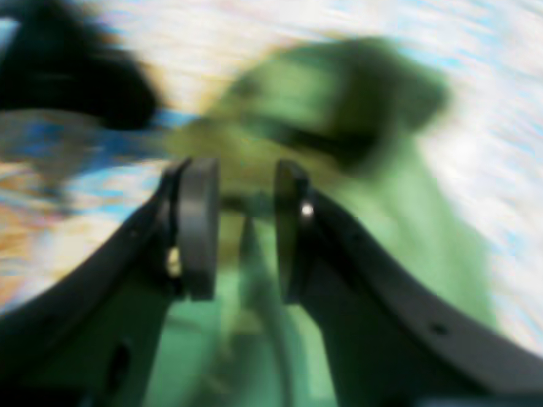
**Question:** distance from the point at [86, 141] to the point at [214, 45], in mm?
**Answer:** Straight line: 120 millimeters.

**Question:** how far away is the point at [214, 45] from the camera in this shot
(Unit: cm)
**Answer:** It's about 25.5 centimeters away.

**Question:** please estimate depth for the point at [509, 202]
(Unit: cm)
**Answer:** 26.7 centimeters, roughly.

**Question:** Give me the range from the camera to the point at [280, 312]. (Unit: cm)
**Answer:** About 20.8 centimeters.

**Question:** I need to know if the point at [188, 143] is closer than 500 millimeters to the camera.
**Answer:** Yes.

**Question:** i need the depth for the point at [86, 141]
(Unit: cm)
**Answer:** Roughly 22.7 centimeters.

